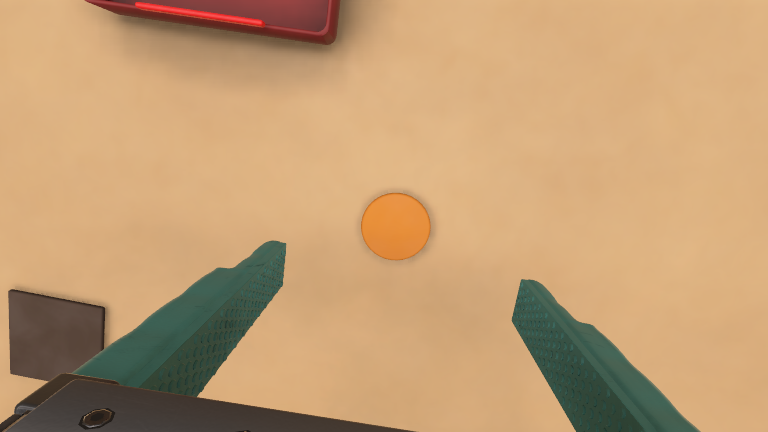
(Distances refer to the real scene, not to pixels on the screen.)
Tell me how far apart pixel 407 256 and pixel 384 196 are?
0.184ft

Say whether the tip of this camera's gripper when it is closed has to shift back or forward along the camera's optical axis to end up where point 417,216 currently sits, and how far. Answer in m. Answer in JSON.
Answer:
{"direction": "forward", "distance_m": 0.129}

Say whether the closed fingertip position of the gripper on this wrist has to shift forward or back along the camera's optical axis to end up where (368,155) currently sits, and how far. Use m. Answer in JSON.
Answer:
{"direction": "forward", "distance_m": 0.125}

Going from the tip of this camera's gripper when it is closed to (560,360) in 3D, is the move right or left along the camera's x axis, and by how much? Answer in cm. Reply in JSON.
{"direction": "right", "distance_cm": 5.8}

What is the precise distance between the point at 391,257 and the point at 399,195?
0.055m

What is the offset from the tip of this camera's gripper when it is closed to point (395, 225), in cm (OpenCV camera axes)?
(0.1, -2.6, 13.2)

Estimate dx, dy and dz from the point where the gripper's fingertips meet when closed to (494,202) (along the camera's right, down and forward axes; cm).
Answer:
(8.5, -4.6, 12.9)

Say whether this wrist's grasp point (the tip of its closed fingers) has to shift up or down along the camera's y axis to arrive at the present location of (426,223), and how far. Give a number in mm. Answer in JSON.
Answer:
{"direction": "up", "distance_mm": 28}

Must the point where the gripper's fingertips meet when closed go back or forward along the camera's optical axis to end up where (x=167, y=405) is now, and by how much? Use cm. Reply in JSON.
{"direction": "back", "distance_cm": 13.6}

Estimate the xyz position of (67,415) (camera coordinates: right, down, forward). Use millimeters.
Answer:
(-52, 33, 64)

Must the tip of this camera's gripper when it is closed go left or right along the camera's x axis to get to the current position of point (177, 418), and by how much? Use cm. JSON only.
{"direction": "left", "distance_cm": 4.3}

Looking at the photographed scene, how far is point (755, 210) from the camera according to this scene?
1.073ft

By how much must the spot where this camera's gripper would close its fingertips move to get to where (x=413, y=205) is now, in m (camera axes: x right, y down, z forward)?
(0.017, -0.043, 0.127)

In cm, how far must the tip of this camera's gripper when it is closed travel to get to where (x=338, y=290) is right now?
16.3

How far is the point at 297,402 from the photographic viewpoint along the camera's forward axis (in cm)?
38.4

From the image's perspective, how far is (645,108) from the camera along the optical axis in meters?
0.313

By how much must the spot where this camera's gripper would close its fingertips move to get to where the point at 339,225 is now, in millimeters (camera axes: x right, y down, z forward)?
(-47, -26, 139)

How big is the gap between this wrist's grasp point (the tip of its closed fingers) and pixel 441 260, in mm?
148

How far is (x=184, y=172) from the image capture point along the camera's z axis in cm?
34.0

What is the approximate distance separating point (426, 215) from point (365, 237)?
0.056 metres
